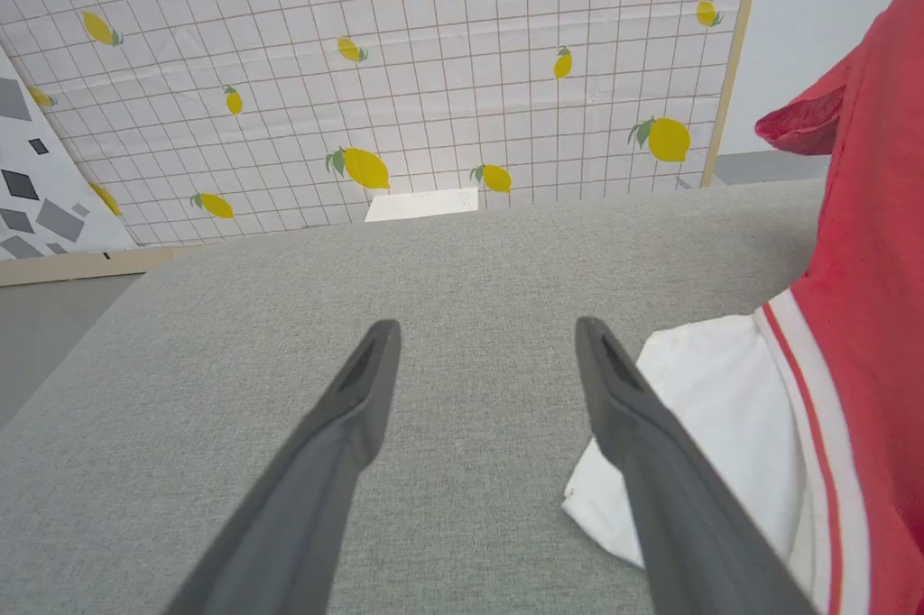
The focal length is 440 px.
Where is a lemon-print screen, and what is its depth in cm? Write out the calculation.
Position in the image: (435, 82)
Edges: (48, 119), (721, 119)
Size in pixels = 721 − 48 = 673 px
Physical size ≈ 127.6 cm
Depth = focal length × physical size ÷ size in pixels = 440 × 127.6 ÷ 673 = 83.4 cm
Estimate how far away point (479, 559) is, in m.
0.17
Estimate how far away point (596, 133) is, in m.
0.83
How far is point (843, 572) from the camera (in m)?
0.15
